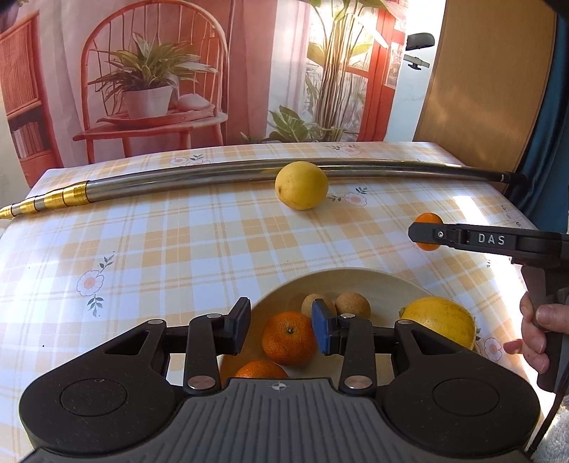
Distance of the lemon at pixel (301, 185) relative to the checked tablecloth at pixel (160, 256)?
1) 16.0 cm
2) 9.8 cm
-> 1)
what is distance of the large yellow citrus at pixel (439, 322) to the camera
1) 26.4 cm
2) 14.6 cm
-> 2)
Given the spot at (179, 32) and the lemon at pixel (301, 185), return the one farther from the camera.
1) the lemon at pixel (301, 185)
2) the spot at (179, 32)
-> 2)
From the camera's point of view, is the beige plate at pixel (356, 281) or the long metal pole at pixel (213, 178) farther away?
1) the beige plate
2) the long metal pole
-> 2)
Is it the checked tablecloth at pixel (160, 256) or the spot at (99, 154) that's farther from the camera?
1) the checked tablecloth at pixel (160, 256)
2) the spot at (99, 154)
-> 2)
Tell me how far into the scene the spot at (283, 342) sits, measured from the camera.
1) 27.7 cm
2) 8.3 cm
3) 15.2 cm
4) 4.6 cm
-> 3)
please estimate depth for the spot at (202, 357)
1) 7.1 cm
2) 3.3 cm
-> 1)
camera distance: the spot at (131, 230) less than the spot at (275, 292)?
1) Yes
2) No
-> 2)
